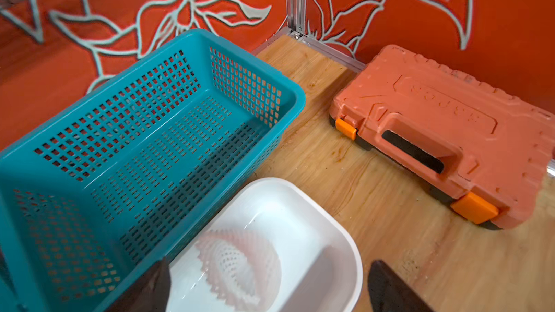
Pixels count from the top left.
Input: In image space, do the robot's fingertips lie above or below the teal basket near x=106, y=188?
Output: Below.
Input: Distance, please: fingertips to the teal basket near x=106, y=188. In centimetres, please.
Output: 38.5 cm.
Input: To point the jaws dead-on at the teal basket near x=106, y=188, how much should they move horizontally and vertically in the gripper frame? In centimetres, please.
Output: 26.4 cm to the left, 14.5 cm down.
